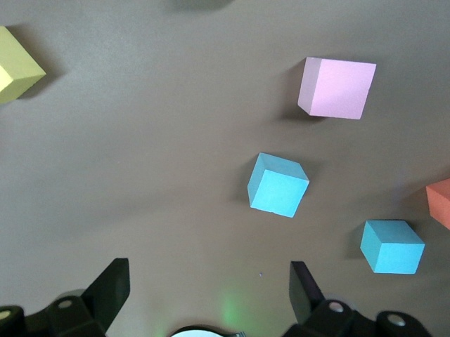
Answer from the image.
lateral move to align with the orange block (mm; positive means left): -317
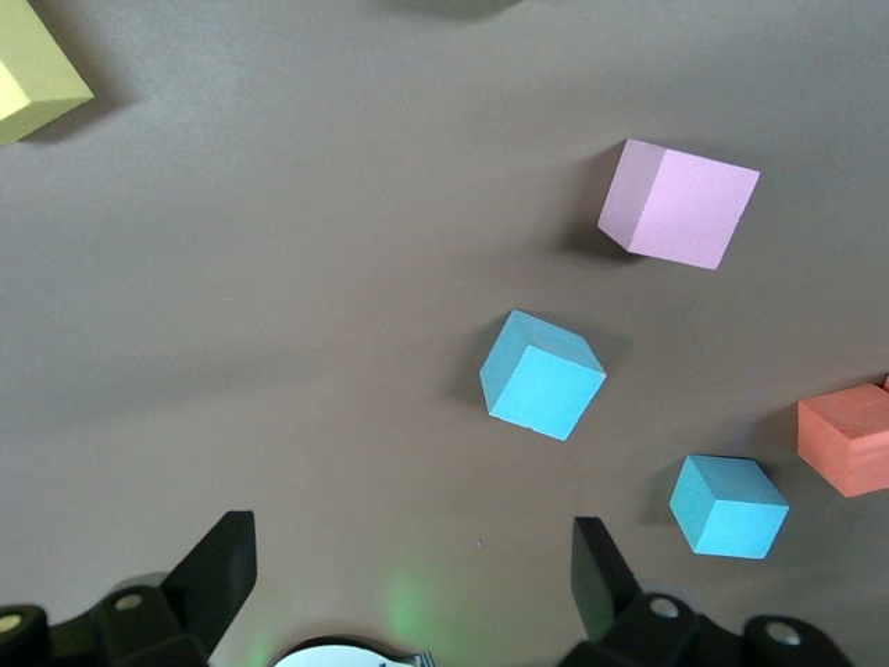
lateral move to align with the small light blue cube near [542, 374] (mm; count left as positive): -72
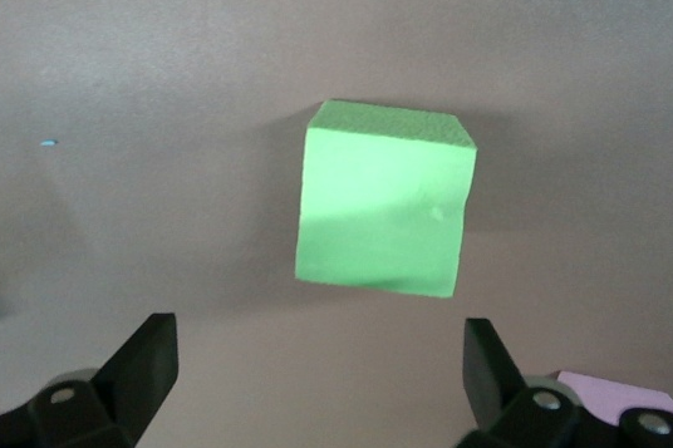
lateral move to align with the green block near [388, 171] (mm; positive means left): -23
